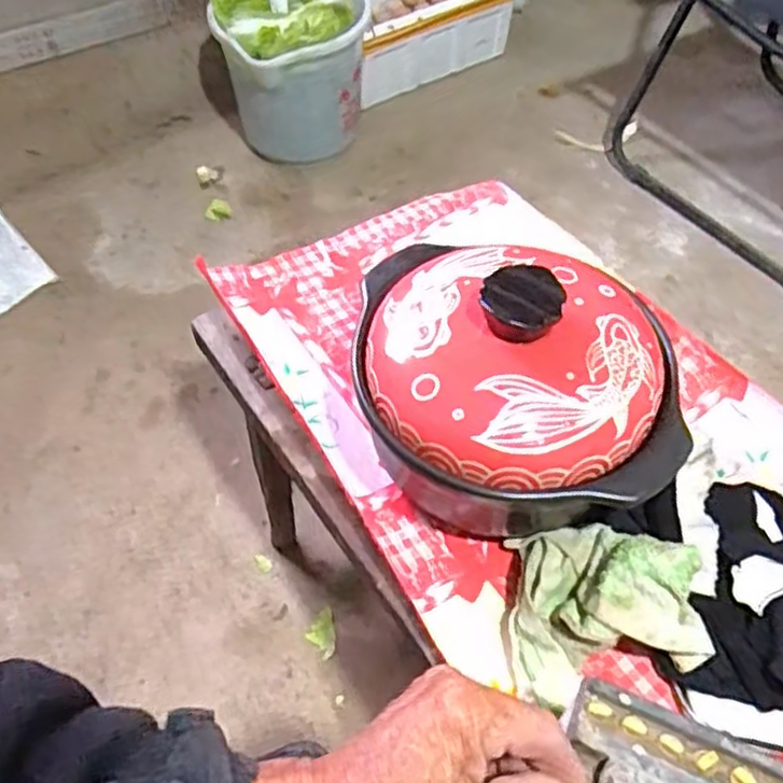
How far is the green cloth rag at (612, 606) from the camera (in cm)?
53.4
